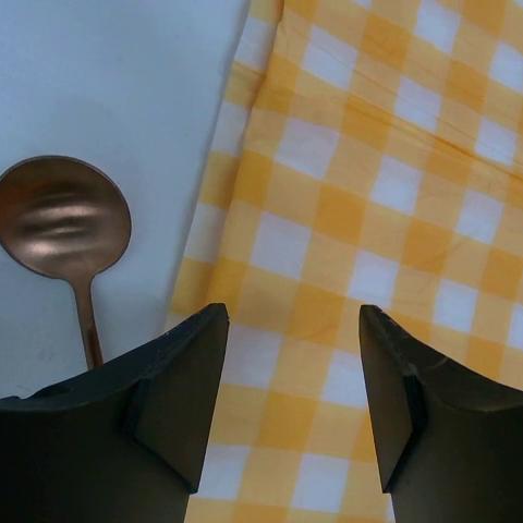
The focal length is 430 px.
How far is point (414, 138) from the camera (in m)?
0.221
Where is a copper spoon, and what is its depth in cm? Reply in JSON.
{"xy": [60, 218], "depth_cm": 16.0}
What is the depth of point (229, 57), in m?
0.203
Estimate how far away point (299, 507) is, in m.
0.203
